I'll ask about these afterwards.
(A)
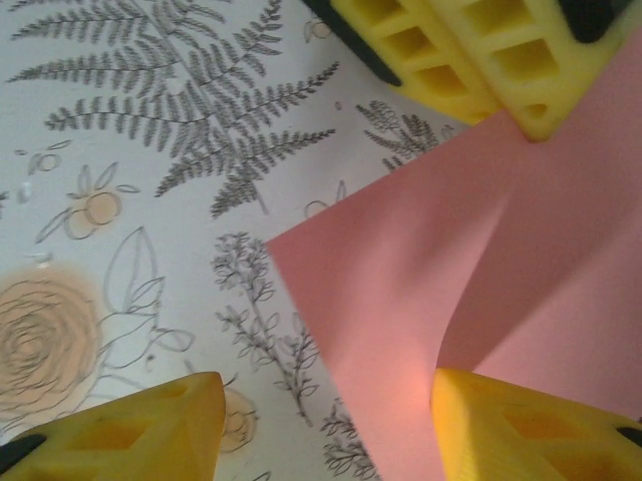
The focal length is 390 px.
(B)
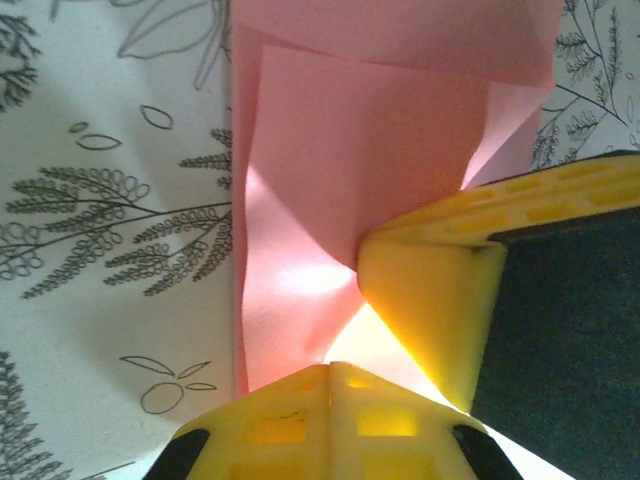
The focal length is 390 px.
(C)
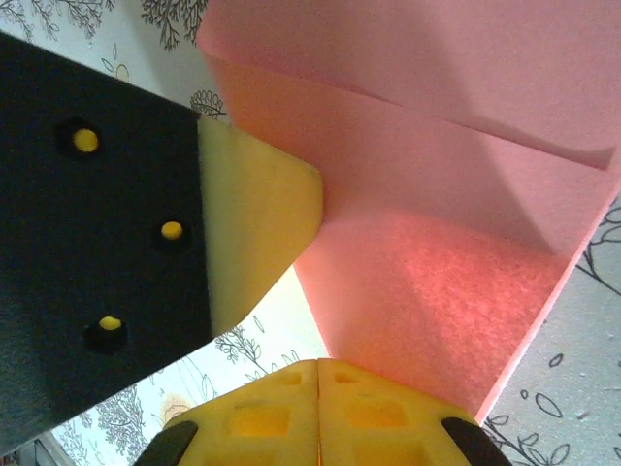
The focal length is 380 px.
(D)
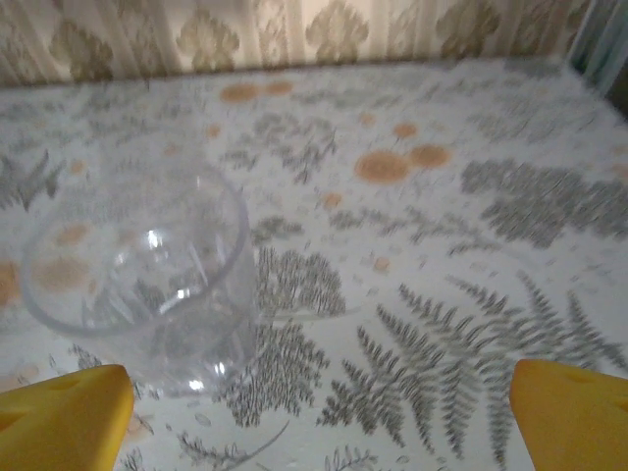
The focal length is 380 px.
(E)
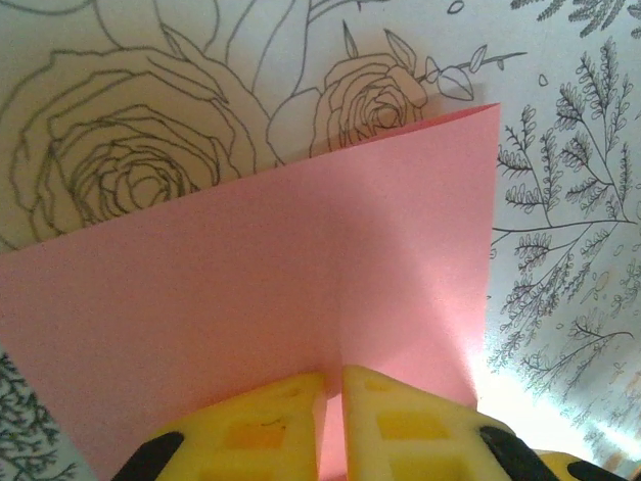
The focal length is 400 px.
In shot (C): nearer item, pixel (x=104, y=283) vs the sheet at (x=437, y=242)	pixel (x=104, y=283)
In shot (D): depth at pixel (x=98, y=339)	0.12 metres
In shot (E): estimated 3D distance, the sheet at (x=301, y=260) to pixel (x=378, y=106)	0.03 metres
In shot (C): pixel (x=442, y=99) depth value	0.07 metres
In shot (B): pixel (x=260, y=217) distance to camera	0.08 metres
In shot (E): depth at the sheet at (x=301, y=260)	0.08 metres
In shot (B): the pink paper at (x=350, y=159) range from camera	0.09 metres
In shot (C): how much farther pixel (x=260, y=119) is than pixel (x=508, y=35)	0.03 metres
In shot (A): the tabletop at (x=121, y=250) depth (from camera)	0.12 metres
